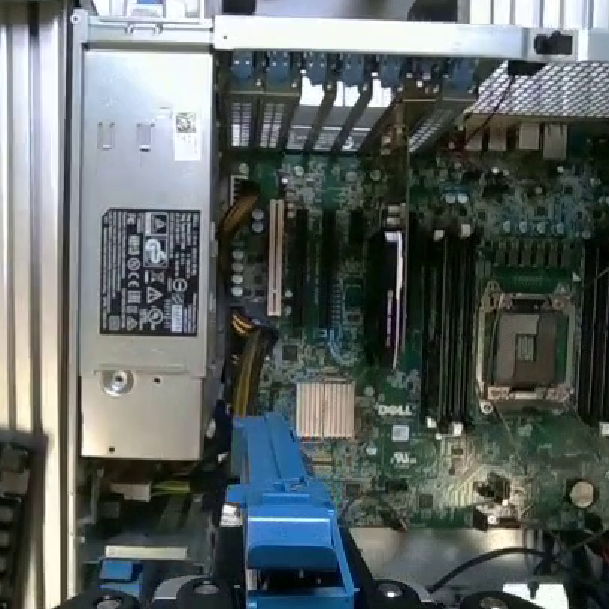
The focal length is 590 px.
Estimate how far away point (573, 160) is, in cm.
45.0
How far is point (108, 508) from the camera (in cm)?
33.6
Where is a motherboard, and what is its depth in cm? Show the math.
Position in the image: (444, 291)
Edges: (436, 152), (441, 526)
Size in the image = √((441 − 436)² + (526 − 152)²) = 374 px
Actual size ≈ 29.1 cm
Depth = focal length × actual size ÷ size in the image = 590 × 29.1 ÷ 374 = 45.9 cm
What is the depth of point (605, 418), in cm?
45.0
